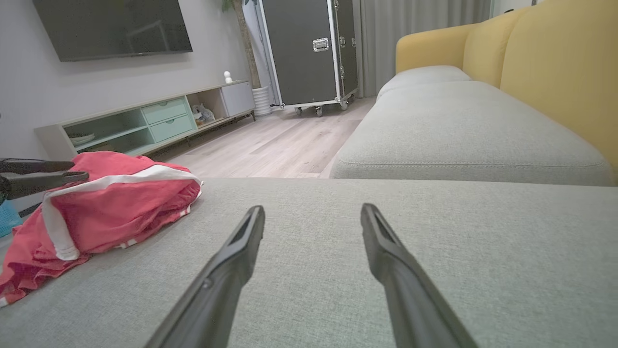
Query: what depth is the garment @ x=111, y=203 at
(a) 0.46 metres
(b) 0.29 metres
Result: (b) 0.29 metres
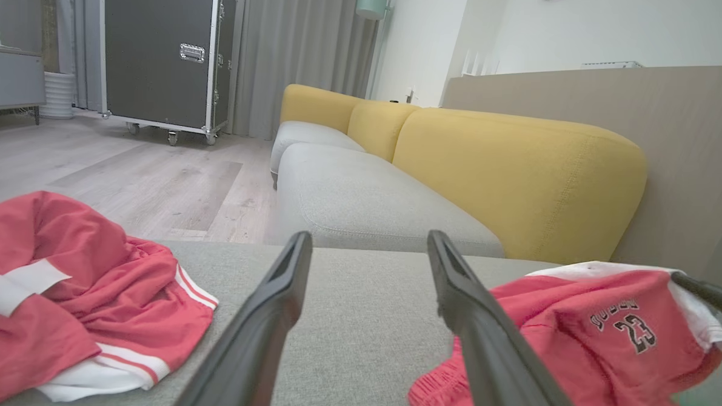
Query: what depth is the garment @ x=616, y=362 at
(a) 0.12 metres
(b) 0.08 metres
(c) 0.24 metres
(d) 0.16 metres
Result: (c) 0.24 metres
